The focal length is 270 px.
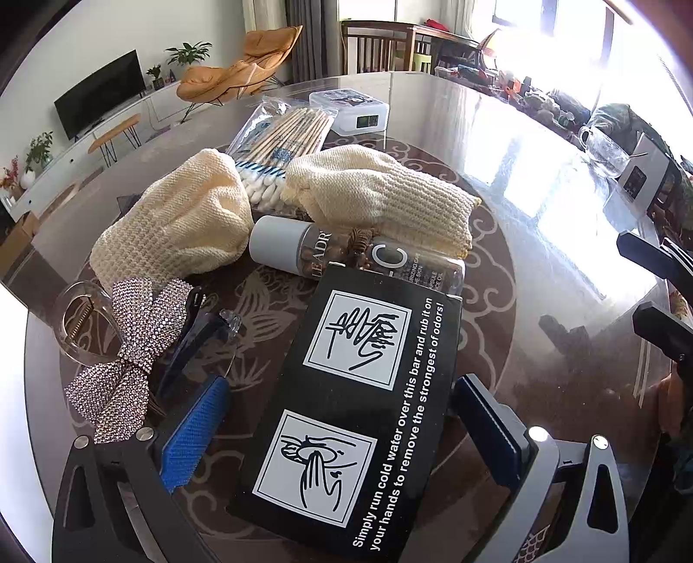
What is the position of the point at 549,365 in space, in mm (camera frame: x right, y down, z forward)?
(121, 37, 114)

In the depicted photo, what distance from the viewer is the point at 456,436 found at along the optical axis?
100mm

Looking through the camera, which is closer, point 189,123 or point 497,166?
point 497,166

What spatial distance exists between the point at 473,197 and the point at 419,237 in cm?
4.9

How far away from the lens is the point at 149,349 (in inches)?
3.27

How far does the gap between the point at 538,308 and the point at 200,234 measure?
0.199m

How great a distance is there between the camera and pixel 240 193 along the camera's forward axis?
124mm

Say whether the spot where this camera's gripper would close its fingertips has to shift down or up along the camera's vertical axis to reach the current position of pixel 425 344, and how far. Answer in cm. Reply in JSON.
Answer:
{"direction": "up", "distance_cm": 2.0}

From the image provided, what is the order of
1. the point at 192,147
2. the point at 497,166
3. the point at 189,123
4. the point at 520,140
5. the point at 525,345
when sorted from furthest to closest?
the point at 189,123, the point at 520,140, the point at 192,147, the point at 497,166, the point at 525,345

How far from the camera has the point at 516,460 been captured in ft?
0.177

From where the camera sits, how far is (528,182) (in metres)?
0.210

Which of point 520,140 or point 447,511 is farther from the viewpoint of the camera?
point 520,140

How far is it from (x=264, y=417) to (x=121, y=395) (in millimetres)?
58

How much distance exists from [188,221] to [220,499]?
0.431 feet

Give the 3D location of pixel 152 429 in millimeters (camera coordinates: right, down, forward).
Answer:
(-61, 42, 64)

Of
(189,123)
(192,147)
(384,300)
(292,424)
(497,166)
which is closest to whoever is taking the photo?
(292,424)

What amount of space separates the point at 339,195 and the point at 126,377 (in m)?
0.122

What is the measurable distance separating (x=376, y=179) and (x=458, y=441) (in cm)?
13.3

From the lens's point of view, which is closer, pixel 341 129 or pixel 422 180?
pixel 422 180

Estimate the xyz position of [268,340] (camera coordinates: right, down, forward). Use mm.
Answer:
(-34, 19, 126)

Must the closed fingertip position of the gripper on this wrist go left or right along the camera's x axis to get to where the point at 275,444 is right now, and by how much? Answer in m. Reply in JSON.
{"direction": "left", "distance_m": 0.019}

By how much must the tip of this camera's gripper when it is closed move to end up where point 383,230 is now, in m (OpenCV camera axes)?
(0.023, -0.071, 0.002)

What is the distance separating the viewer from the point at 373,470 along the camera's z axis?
67 mm

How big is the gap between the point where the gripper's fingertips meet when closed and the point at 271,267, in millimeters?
69

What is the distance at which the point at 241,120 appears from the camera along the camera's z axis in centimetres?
28.5

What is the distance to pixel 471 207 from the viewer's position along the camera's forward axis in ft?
0.442

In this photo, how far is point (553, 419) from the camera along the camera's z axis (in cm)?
9.8
